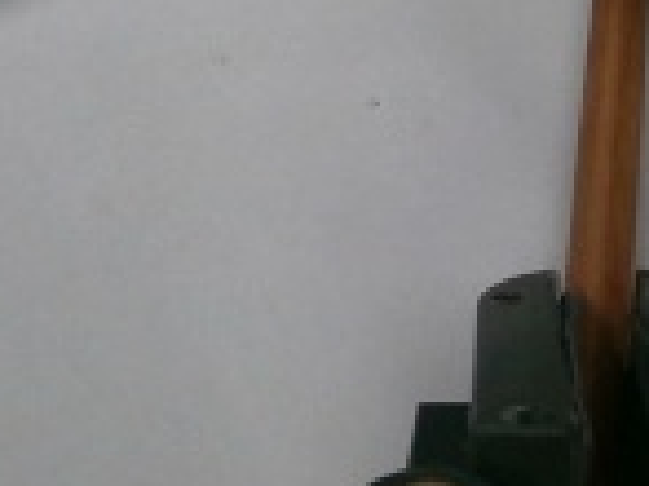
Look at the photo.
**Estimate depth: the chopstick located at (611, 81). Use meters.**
Somewhere near 0.118 m.

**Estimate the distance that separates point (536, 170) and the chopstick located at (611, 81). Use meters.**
Estimated: 0.015 m.

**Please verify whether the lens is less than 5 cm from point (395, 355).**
No

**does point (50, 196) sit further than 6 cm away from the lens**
Yes

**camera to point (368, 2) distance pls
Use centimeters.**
Roughly 13.2 cm from the viewpoint.

